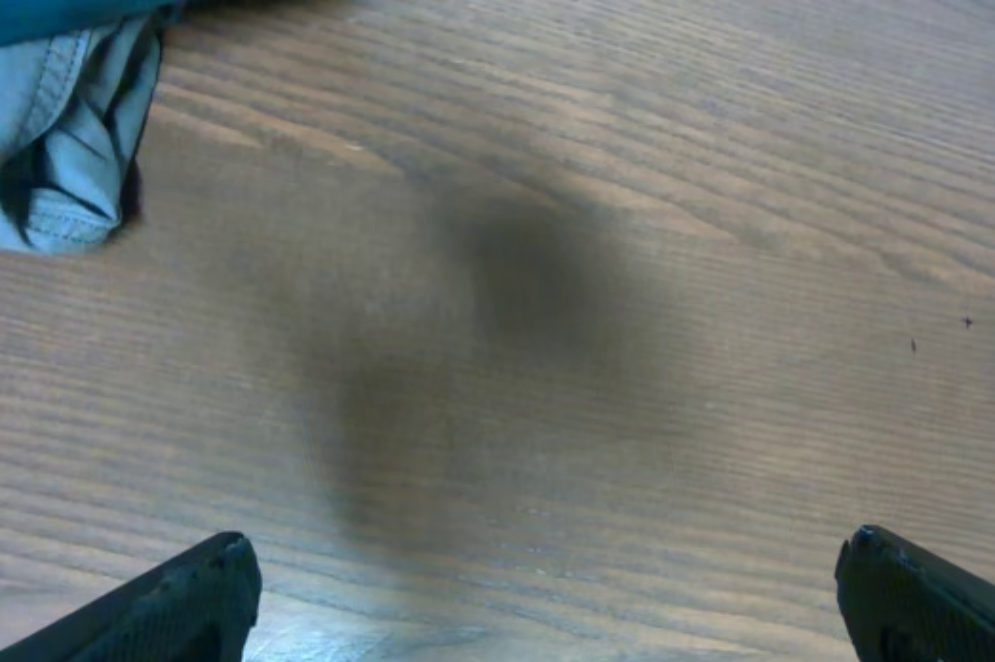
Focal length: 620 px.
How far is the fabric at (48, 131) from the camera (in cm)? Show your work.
Real span: about 7.3 cm
Endpoints: (48, 38), (48, 252)
Span in the image = 252 - 38 = 214 px
Distance = focal length * real span / span in the image = 620 * 7.3 / 214 = 21.1 cm
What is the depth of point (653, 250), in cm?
29.0
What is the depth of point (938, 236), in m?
0.327
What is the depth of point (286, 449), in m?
0.233
